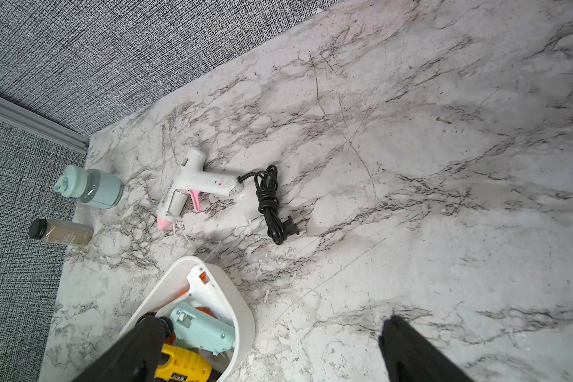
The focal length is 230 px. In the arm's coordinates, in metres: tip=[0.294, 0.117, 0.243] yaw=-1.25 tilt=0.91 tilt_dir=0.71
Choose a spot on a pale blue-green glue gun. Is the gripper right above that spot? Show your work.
Pale blue-green glue gun: at (198, 328)
Going straight down, the gripper lands at: (353, 306)
Error right in the picture ≈ -0.193 m
Error up in the picture ≈ -0.029 m
Picture right, in the arm's axes = (cos(yaw), sin(yaw)) = (cos(-1.25), sin(-1.25)) = (0.315, -0.949)
Picture up, in the arm's axes = (-sin(yaw), cos(yaw)) = (0.949, 0.315)
Move = error right × picture right + error up × picture up = -0.193 × (0.315, -0.949) + (-0.029) × (0.949, 0.315) = (-0.088, 0.174) m
Goal = tip + move = (0.294, 0.117) + (-0.088, 0.174) = (0.206, 0.291) m
Distance to move = √((-0.088)² + 0.174²) = 0.195 m
Lined up (within 0.02 m)? 0.195 ≥ 0.02, so no
